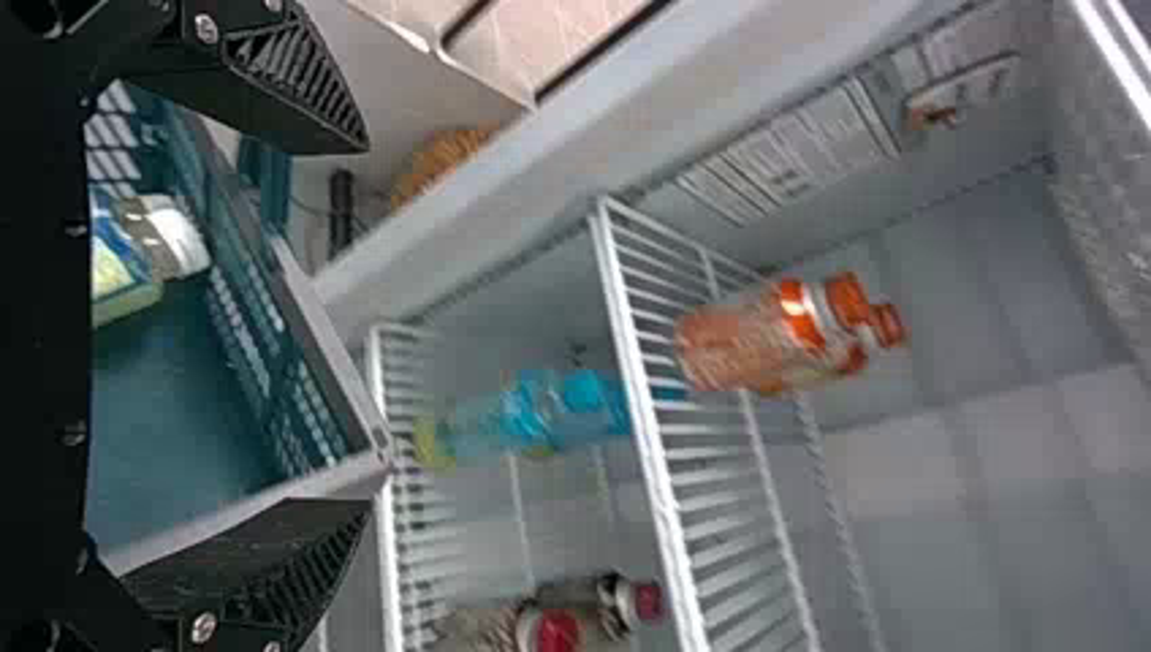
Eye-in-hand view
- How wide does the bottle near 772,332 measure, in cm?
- 5.5 cm, roughly.
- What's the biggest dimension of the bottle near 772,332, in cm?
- 12.9 cm.
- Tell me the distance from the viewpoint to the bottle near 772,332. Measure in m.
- Maybe 0.392 m.
